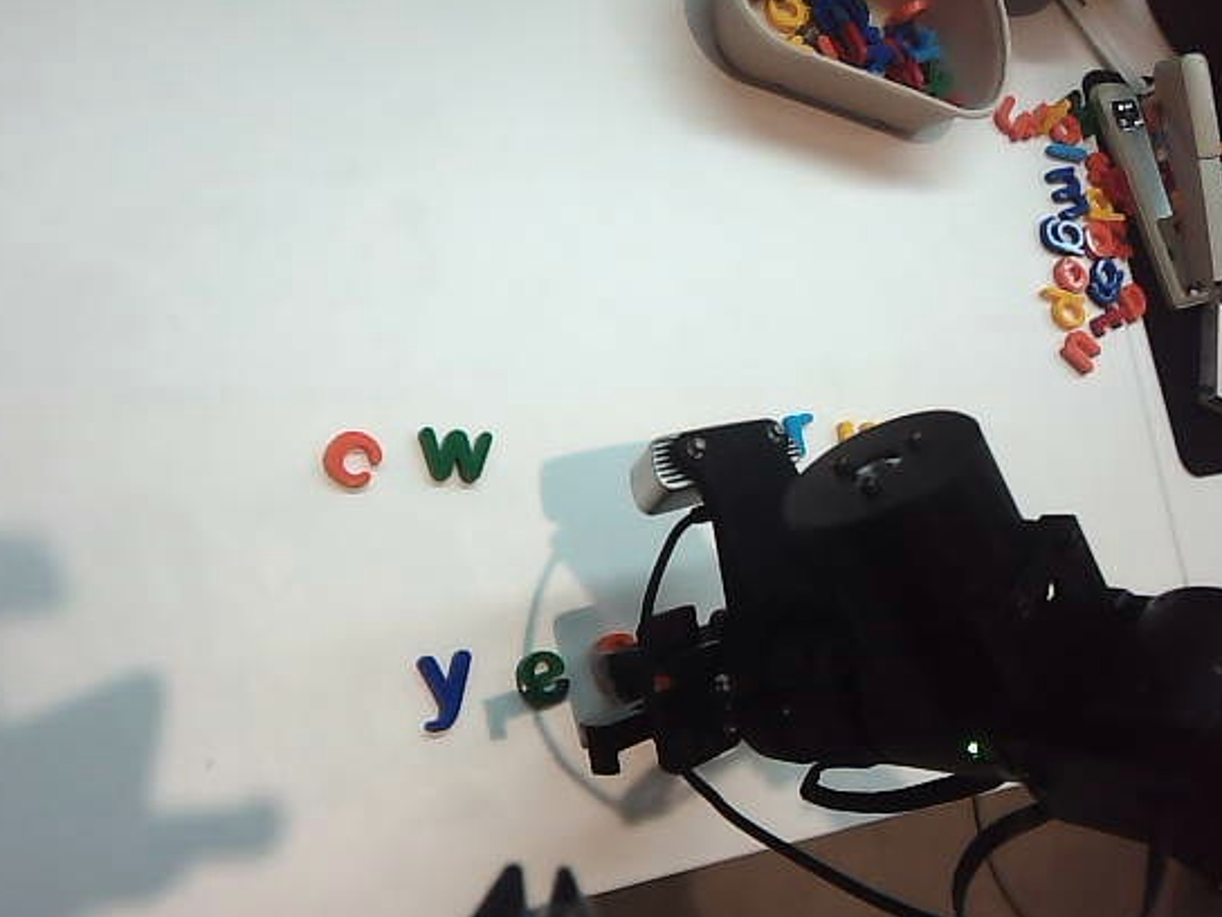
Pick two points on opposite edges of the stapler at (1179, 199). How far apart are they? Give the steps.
Actual size ≈ 14.5 cm
Endpoints: (1150, 90), (1207, 300)
Size in the image = sqrt((1207 - 1150)^2 + (300 - 90)^2) = 218 px
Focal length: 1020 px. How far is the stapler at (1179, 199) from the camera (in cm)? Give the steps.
Distance = focal length * actual size / size in the image = 1020 * 14.5 / 218 = 67.8 cm
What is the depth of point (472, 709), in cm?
44.2
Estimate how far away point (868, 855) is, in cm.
133.1
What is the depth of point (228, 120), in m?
0.449
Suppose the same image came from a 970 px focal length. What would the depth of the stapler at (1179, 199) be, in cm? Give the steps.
Distance = focal length * actual size / size in the image = 970 * 14.5 / 218 = 64.5 cm
